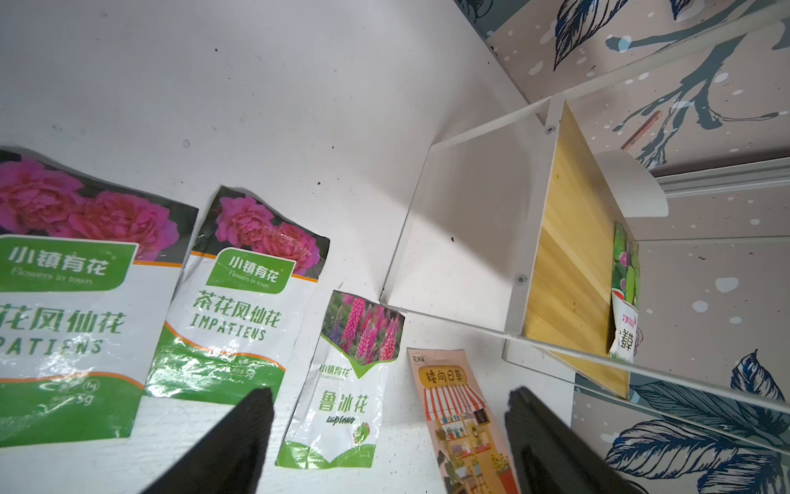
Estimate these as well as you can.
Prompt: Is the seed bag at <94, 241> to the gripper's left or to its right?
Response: left

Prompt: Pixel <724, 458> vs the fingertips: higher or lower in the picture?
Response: lower

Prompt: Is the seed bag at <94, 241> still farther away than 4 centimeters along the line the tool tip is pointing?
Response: yes

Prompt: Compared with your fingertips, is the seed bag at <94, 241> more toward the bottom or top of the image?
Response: top

